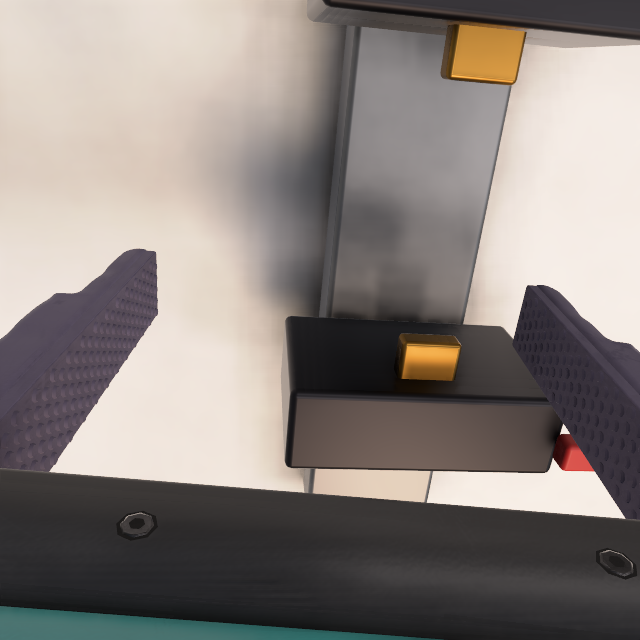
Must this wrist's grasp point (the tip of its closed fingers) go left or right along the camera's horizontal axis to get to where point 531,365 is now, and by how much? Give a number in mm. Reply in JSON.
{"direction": "right", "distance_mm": 63}

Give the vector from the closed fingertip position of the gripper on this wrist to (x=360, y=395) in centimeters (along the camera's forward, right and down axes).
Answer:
(1.1, 0.8, 3.6)

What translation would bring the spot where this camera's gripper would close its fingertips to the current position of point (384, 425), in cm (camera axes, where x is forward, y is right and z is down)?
(1.6, 1.8, 4.8)

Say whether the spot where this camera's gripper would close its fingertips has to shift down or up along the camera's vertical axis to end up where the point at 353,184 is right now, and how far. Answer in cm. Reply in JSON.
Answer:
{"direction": "up", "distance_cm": 5.3}

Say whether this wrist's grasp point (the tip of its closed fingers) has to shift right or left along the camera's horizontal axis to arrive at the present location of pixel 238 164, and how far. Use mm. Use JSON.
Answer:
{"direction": "left", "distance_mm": 46}

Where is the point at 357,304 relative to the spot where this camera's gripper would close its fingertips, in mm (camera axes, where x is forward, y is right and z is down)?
(74, 11, 0)

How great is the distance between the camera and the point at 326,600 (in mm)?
63

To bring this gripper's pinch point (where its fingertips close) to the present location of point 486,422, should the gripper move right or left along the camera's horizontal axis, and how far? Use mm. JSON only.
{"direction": "right", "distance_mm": 58}

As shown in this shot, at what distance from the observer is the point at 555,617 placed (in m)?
0.064

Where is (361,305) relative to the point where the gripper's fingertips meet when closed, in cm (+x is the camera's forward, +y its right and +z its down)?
(7.5, 1.3, 0.0)

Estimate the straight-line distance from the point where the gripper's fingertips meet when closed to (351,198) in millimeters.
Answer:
71

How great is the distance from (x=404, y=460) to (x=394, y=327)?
0.069m

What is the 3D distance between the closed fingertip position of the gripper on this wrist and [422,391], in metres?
0.050

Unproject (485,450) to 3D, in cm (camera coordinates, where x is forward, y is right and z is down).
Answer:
(23.3, 6.6, 5.2)

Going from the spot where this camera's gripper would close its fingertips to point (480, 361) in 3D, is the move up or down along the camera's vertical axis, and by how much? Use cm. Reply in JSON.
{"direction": "down", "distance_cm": 2.5}

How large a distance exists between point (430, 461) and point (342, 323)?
7.7 cm

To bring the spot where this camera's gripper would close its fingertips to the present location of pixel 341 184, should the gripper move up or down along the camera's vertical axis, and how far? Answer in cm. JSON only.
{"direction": "up", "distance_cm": 5.3}

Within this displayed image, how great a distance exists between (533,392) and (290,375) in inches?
3.78

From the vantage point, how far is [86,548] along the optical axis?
2.61 inches

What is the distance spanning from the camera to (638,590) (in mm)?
68
